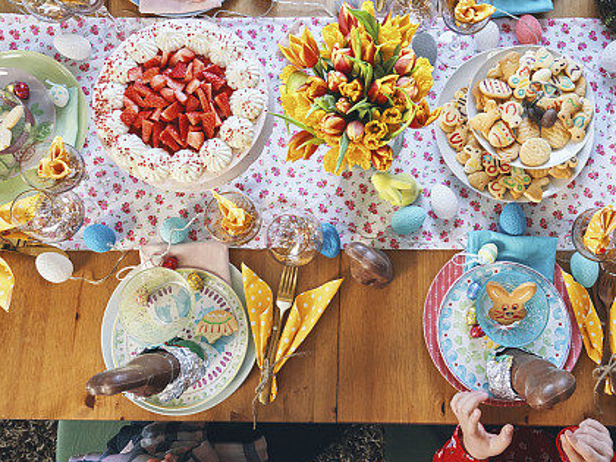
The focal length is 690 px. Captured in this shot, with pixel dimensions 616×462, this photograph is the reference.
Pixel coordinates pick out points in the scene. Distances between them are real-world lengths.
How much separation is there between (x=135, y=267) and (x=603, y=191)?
945 millimetres

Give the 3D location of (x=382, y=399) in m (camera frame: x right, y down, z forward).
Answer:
(0.15, 0.32, 1.35)

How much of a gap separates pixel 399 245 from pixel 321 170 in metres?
0.22

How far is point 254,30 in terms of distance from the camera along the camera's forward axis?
145 centimetres

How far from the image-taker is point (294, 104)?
41.7 inches

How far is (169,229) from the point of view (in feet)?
4.52

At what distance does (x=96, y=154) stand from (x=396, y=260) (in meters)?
0.65

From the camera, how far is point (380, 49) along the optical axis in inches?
39.8

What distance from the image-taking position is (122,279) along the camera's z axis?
4.71ft

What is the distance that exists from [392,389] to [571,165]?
55 cm

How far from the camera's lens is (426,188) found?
136cm

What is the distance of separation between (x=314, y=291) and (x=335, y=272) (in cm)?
6

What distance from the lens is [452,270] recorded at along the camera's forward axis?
1.34m

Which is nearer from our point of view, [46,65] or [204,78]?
[204,78]

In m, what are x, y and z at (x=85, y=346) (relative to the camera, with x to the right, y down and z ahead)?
(-0.43, 0.22, 1.43)

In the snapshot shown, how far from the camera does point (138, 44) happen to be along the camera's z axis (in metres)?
1.26

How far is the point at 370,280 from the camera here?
1.33 metres

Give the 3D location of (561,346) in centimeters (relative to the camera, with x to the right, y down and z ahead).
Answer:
(48, 22, 130)

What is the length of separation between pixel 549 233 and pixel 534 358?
10.1 inches
